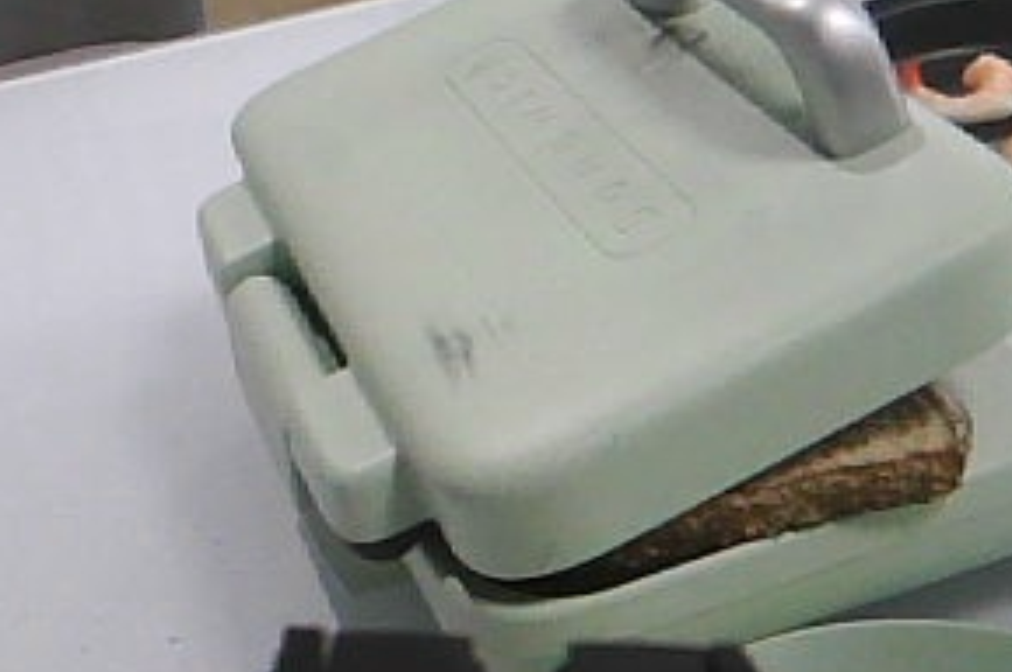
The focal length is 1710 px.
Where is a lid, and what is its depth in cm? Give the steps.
Location: (555, 274)
Edges: (262, 413), (890, 80)
Span in pixels = √((890 − 262)² + (413 − 80)²) = 711 px
Actual span ≈ 18.6 cm
Distance = focal length × actual span ÷ span in pixels = 1710 × 18.6 ÷ 711 = 44.7 cm
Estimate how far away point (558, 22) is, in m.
0.55
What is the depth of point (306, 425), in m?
0.44
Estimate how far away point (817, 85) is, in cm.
42.7
